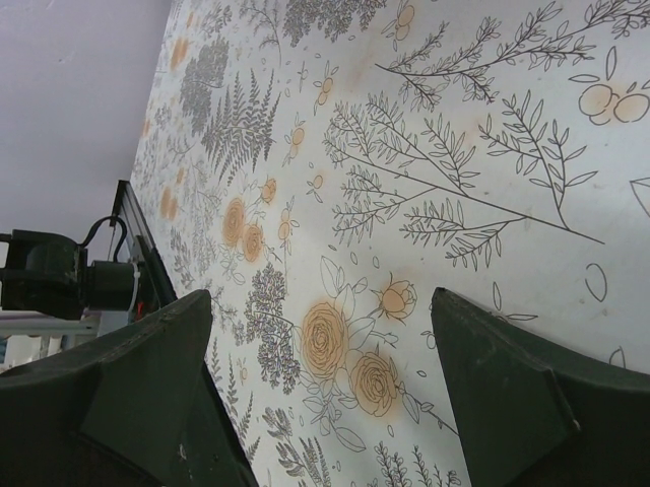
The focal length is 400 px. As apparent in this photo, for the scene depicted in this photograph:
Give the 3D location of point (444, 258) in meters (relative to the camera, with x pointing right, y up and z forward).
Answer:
(0.046, -0.004, 0.154)

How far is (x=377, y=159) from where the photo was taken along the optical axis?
0.628 ft

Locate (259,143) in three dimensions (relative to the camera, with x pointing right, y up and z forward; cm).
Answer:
(-4.9, 7.8, 29.8)

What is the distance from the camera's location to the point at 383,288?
0.18 m

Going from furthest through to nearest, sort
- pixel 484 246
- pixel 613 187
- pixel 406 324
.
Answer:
pixel 406 324
pixel 484 246
pixel 613 187

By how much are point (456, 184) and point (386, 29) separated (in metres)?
0.10

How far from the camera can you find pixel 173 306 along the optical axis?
0.12 metres

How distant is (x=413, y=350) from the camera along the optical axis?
0.16 m

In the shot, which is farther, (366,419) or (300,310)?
(300,310)

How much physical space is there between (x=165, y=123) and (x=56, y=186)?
28.5cm

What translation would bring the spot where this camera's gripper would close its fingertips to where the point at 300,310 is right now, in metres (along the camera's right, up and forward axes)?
(-0.013, -0.017, 0.078)

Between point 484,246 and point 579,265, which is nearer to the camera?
point 579,265

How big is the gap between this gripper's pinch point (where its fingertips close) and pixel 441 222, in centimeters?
5.6

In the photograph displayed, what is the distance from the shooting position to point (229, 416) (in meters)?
0.28

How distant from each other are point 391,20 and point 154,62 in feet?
1.97

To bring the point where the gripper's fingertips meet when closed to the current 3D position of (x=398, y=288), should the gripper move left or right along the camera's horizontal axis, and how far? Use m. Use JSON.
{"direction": "right", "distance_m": 0.033}

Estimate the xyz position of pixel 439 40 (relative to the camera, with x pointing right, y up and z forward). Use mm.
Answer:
(49, 89, 170)

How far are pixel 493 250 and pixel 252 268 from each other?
18.1 centimetres

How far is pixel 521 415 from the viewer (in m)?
0.08

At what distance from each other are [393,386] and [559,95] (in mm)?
123

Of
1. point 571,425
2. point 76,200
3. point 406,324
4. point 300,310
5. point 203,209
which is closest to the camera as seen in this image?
point 571,425

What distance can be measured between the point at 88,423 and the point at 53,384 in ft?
0.04

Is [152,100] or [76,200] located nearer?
[152,100]

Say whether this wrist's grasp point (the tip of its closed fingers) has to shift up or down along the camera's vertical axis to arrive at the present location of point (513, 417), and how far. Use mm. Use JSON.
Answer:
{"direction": "down", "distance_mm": 17}

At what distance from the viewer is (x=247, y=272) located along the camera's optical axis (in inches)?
11.30

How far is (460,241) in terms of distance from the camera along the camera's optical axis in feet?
0.49

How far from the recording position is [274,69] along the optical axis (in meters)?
0.29
